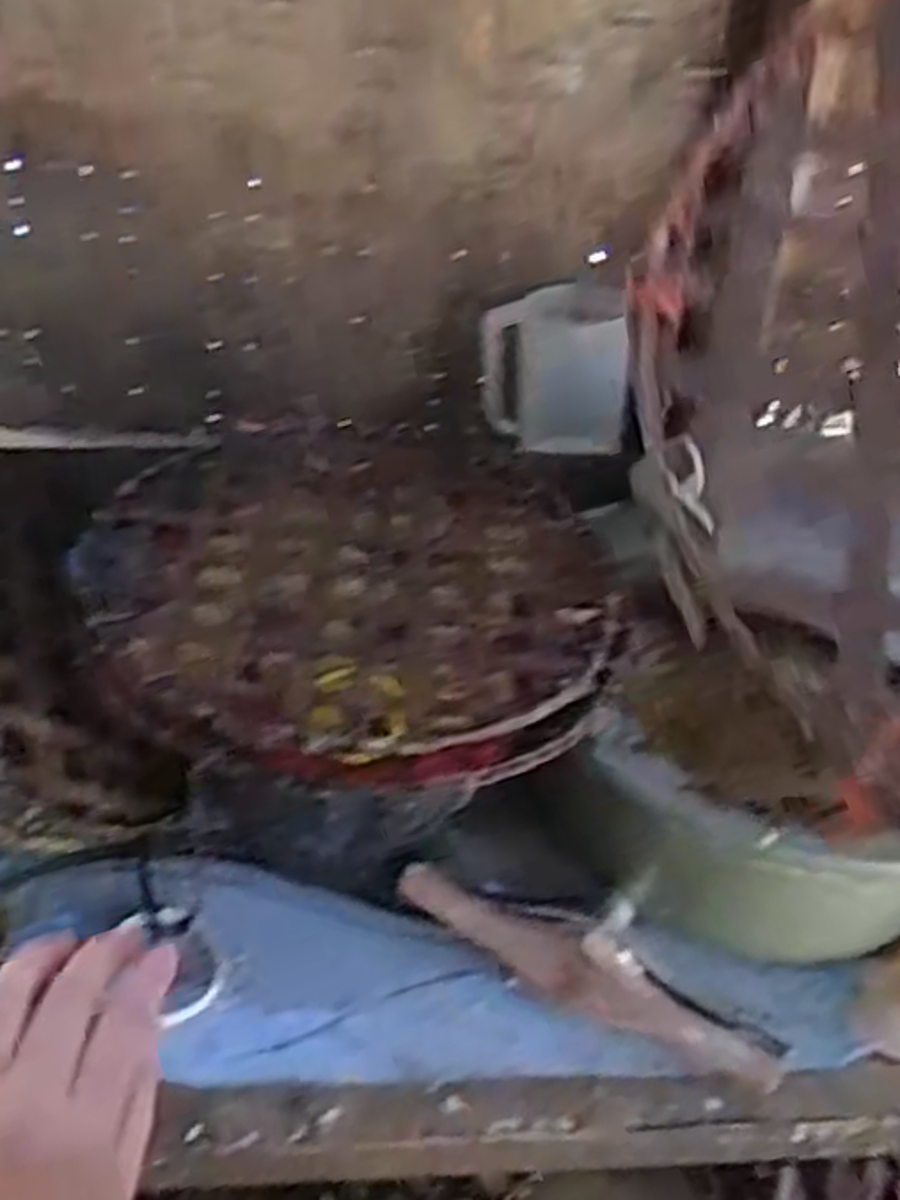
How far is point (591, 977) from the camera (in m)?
0.742
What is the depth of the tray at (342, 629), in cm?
79.4
